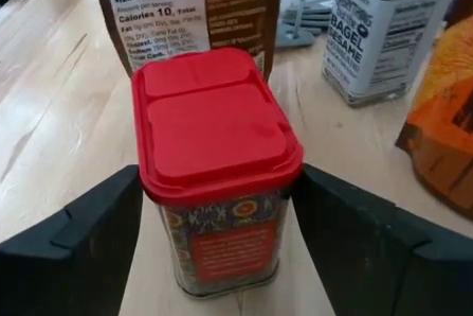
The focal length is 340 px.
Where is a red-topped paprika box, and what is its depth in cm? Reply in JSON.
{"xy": [213, 164], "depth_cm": 8.8}
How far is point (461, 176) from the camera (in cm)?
15.0
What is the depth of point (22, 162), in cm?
21.7
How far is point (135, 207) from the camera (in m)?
0.095
